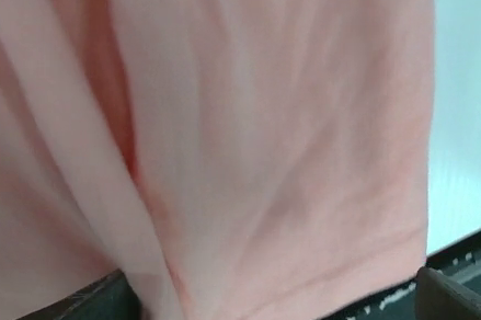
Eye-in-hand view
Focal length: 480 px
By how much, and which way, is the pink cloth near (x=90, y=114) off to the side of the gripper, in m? left: 0.051
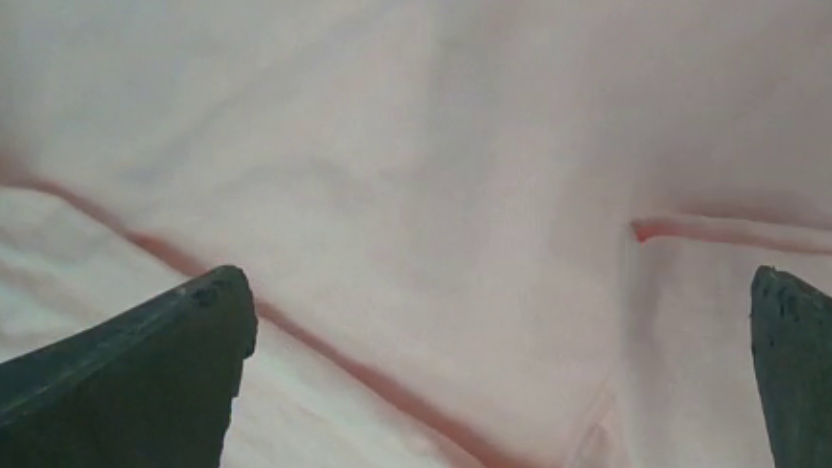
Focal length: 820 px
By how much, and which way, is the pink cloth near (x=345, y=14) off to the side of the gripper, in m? left: 0.048
